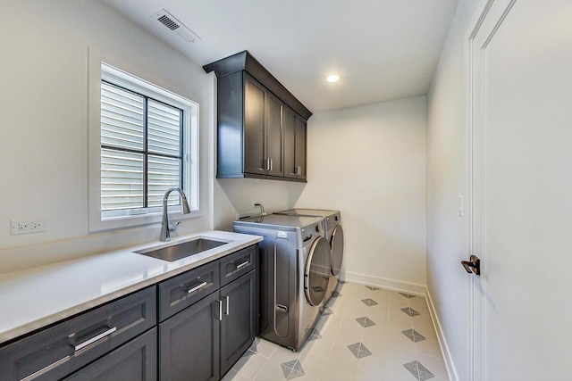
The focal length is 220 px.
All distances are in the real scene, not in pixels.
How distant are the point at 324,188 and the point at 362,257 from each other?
106cm

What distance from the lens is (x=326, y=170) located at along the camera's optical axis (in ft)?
10.4

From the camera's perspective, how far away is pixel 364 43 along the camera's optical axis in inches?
66.2

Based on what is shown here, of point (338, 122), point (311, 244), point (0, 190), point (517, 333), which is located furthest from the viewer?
point (338, 122)

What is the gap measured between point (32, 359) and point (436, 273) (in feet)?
8.21

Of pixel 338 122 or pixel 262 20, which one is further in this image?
pixel 338 122

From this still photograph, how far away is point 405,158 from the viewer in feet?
8.83

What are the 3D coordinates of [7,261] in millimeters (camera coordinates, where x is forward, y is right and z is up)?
(1021, -1297, -333)

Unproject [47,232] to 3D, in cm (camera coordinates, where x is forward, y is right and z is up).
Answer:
(115, -125, -22)

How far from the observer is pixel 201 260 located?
4.07ft

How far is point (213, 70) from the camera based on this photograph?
6.61ft

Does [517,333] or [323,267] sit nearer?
[517,333]

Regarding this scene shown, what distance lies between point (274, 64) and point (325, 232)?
172 cm

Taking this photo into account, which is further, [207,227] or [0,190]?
[207,227]

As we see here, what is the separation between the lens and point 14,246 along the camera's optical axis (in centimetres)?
105

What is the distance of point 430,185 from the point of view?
2285mm

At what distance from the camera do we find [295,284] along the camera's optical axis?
1.70 metres

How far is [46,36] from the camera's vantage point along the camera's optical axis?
3.74 feet

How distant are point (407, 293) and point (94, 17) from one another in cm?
374

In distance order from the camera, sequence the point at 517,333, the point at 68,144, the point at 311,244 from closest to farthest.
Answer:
the point at 517,333
the point at 68,144
the point at 311,244

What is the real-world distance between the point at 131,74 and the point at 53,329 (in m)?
1.49

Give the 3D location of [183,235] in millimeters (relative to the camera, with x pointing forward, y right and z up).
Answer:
(1829, -854, -373)

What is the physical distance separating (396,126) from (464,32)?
1599 mm
